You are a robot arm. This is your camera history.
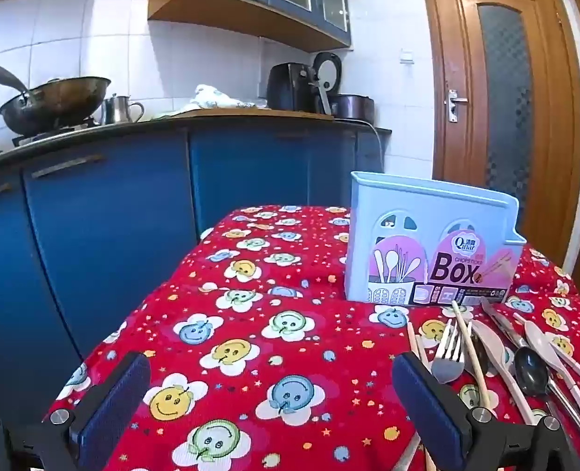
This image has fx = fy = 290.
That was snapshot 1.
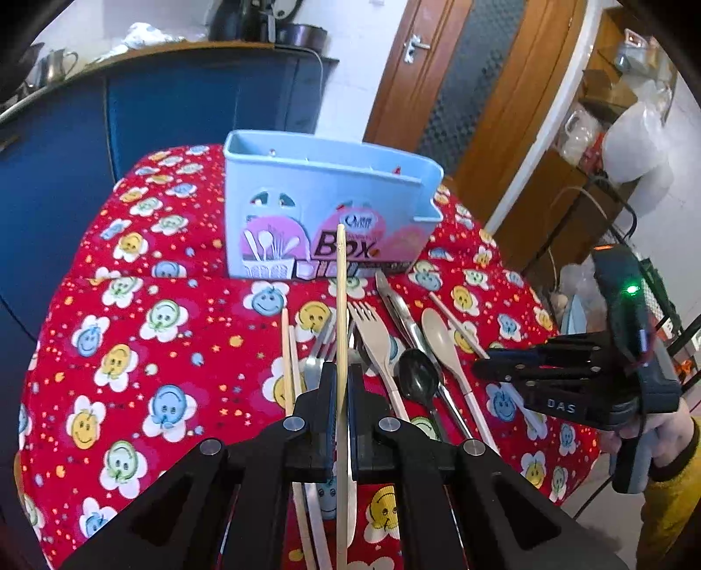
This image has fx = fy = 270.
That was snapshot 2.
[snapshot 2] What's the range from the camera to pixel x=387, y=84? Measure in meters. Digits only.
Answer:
1.055
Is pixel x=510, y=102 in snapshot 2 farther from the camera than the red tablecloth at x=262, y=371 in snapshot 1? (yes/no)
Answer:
yes
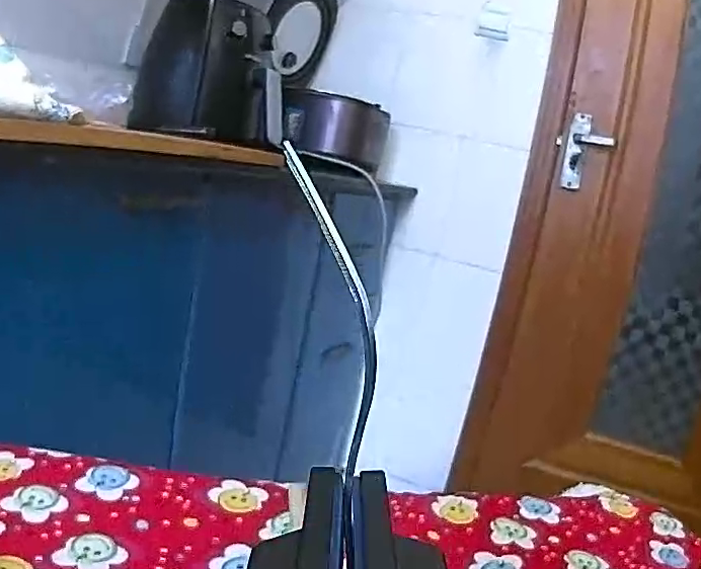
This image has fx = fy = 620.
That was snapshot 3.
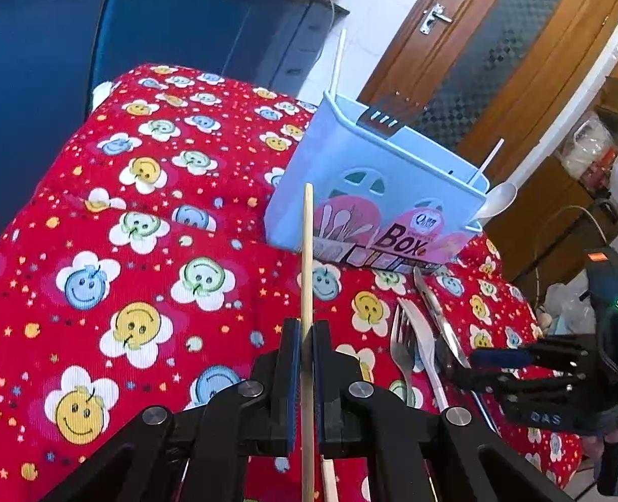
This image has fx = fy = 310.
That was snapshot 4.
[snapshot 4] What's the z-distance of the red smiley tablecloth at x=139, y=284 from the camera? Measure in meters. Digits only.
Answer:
0.163
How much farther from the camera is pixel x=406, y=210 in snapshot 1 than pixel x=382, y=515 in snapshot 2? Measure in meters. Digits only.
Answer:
0.097
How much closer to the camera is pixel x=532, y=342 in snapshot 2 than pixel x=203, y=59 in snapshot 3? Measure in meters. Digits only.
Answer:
0.777
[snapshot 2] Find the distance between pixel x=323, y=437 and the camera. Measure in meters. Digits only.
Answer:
0.075
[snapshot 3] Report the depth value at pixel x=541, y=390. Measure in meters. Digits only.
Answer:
1.412
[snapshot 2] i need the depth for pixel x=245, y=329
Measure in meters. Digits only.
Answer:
0.187
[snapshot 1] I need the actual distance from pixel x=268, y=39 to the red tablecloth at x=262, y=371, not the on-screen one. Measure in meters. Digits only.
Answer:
1.652
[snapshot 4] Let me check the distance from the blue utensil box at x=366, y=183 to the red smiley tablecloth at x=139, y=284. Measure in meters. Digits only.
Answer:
0.156
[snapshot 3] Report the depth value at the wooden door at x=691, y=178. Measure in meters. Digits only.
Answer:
1.247
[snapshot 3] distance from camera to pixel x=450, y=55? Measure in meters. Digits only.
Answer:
1.449
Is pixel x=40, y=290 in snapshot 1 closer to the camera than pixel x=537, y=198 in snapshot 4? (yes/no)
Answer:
yes
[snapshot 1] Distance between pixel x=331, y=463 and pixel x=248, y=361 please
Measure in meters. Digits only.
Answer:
0.090
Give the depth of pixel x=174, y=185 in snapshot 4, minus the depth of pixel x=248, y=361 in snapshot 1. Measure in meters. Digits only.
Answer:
0.055
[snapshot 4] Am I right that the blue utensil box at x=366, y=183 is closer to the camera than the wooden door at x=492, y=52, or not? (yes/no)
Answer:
yes
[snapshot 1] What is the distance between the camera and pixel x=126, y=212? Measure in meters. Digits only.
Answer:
0.532
